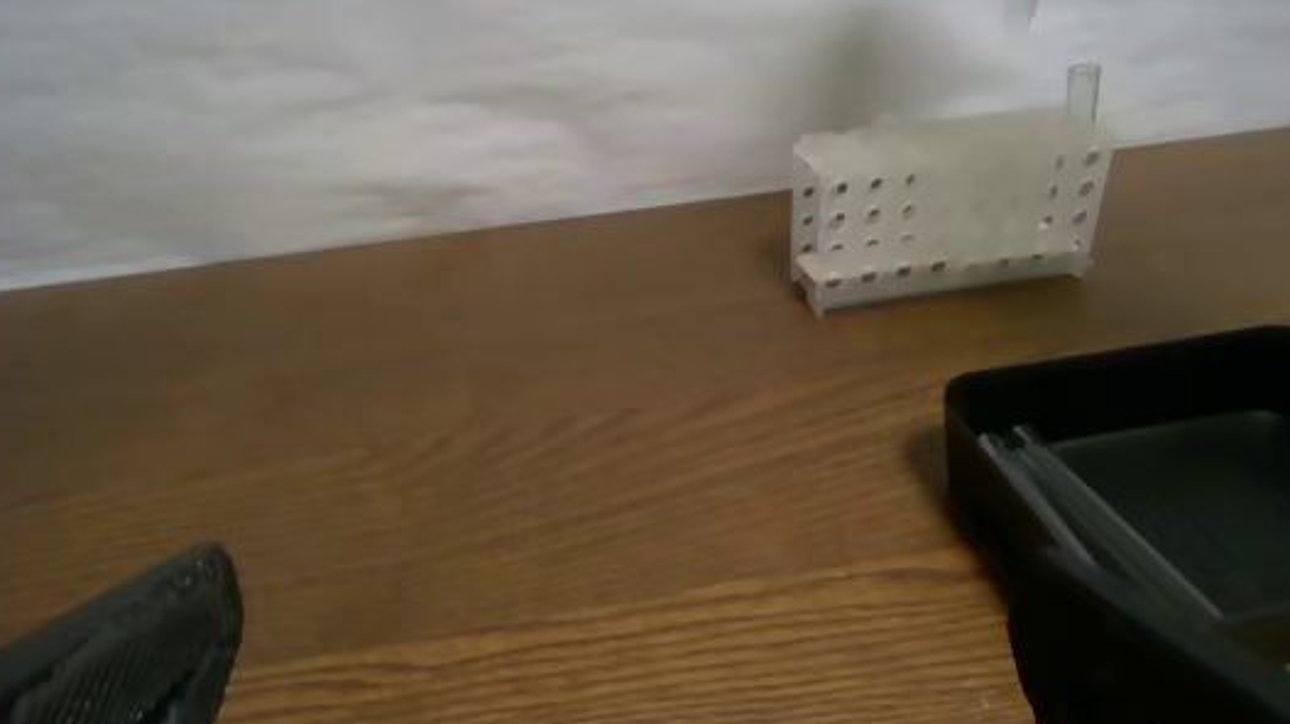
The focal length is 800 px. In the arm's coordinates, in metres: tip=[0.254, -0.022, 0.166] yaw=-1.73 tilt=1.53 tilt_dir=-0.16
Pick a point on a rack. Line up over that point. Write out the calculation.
Rack: pixel (948, 211)
Spot straight below the gripper: below the picture
Gap right in the picture ≈ 0.172 m
Gap up in the picture ≈ 0.372 m
Picture right, in the arm's axes = (cos(yaw), sin(yaw)) = (cos(-1.73), sin(-1.73)) = (-0.159, -0.987)
Picture up, in the arm's axes = (-sin(yaw), cos(yaw)) = (0.987, -0.159)
Move = gap right * picture right + gap up * picture up = 0.172 * (-0.159, -0.987) + 0.372 * (0.987, -0.159) = (0.340, -0.229) m
Goal = tip + move = (0.254, -0.022) + (0.340, -0.229) = (0.594, -0.251) m
Length of the move = sqrt(0.340^2 + (-0.229)^2) = 0.410 m
Lined up already (within 0.02 m)? 0.410 >= 0.02, so no
